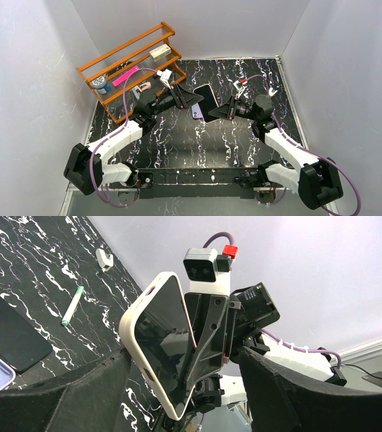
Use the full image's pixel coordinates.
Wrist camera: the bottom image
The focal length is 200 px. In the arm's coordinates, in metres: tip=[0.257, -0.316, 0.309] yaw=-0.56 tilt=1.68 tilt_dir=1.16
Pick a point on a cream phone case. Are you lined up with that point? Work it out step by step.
Cream phone case: at (131, 324)
Spot straight below the gripper: (163, 360)
Offset right in the picture ≈ -0.047 m
Offset up in the picture ≈ -0.012 m (measured in the arm's xy plane; from this camera angle, the point appears above the landing spot)
Picture right, in the arm's axes = (cos(yaw), sin(yaw)) = (cos(-0.56), sin(-0.56)) = (0.847, -0.531)
Picture up, in the arm's axes = (-sin(yaw), cos(yaw)) = (0.531, 0.847)
Move = offset right * picture right + offset up * picture up = -0.047 * (0.847, -0.531) + (-0.012) * (0.531, 0.847) = (-0.046, 0.015) m
New position = tip + move = (0.257, -0.316) + (-0.046, 0.015) = (0.211, -0.301) m
Length of the move = sqrt((-0.046)^2 + 0.015^2) = 0.048 m
Lined up (within 0.02 m)? 0.048 >= 0.02, so no
